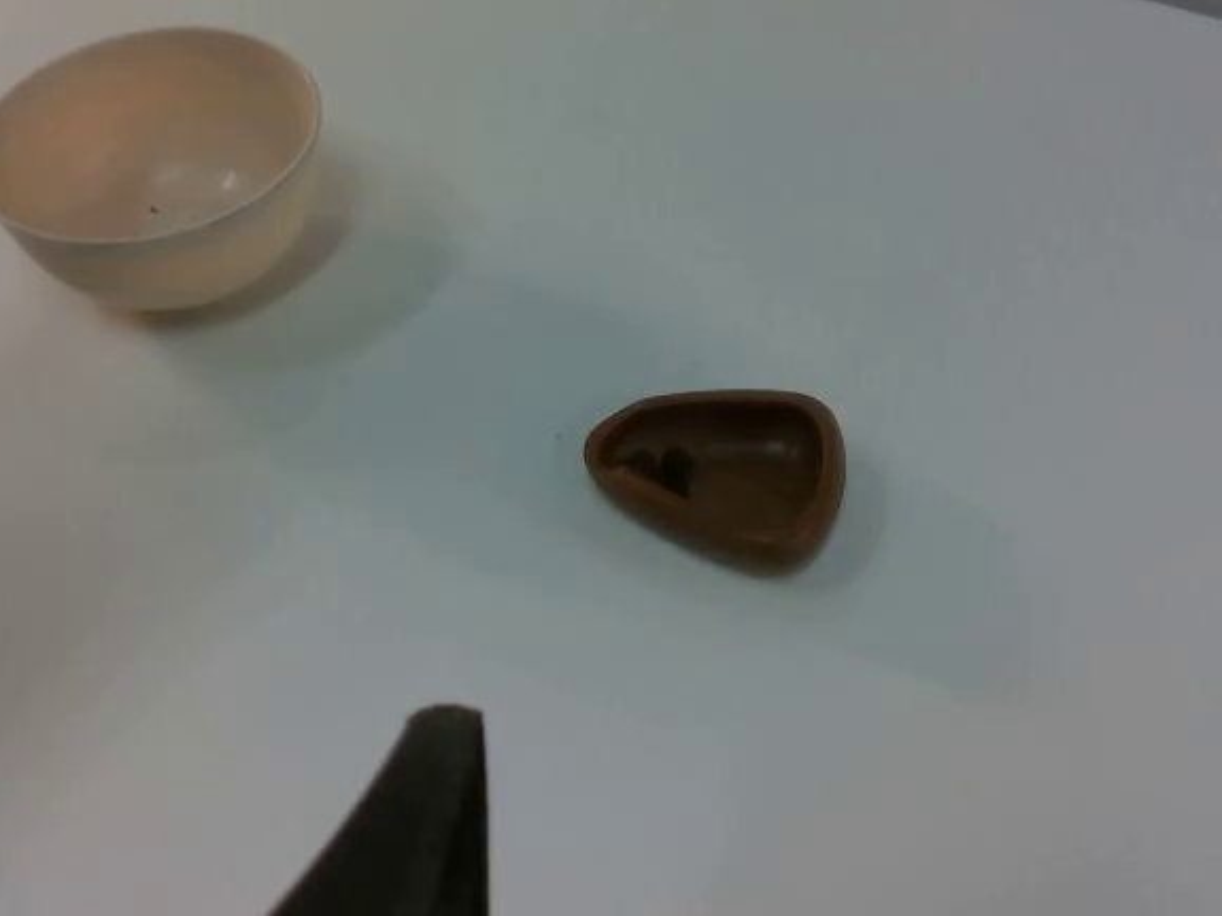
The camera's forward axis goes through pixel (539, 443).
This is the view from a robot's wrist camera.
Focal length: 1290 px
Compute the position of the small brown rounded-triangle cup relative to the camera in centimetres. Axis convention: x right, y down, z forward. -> 7.3, 1.0, 48.4
